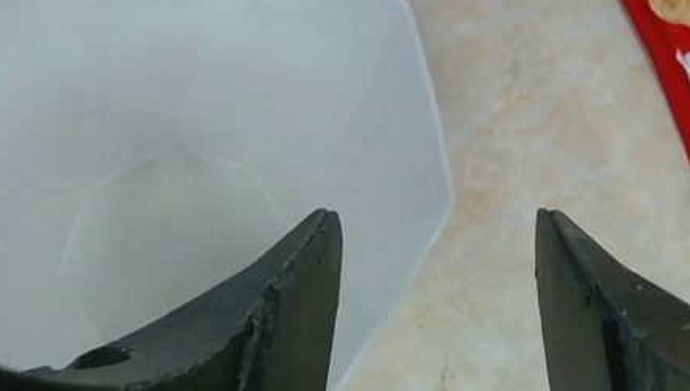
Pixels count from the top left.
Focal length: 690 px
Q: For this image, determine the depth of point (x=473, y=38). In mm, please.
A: 618 mm.
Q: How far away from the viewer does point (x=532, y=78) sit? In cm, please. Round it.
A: About 62 cm.
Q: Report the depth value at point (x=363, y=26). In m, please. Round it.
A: 0.31 m or so.
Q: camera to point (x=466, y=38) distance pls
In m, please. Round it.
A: It's 0.62 m away.
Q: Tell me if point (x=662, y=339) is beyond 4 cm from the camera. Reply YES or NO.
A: YES
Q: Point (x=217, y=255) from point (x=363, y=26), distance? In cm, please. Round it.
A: About 27 cm apart.
